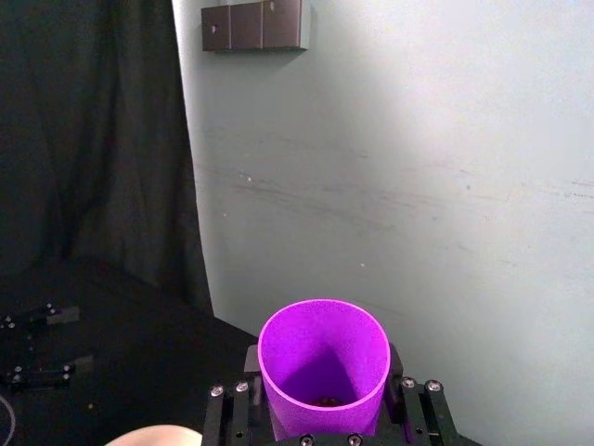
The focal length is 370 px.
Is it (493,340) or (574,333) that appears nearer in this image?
(574,333)

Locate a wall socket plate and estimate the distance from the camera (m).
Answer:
(255, 24), 0.754 m

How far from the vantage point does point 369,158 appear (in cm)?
72.9

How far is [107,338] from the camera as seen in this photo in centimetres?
59.9

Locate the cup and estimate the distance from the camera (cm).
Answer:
[324,357], 16.2 cm

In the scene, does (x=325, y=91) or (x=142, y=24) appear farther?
(x=142, y=24)

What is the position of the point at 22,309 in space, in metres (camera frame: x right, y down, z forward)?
(-0.502, 0.158, 0.664)

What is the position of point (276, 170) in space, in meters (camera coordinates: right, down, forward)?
(-0.048, -0.125, 0.860)

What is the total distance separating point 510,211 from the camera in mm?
619

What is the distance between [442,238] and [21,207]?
2.812 feet

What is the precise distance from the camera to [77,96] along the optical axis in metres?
0.780

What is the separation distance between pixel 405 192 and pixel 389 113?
15.3 centimetres

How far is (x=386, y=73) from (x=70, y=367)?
0.656 meters

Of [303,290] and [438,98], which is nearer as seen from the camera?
[438,98]

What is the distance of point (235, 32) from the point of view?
2.576 feet

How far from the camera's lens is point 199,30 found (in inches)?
34.38

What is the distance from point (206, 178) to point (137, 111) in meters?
0.234

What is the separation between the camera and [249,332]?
1.076 m

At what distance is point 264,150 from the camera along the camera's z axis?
86.3cm
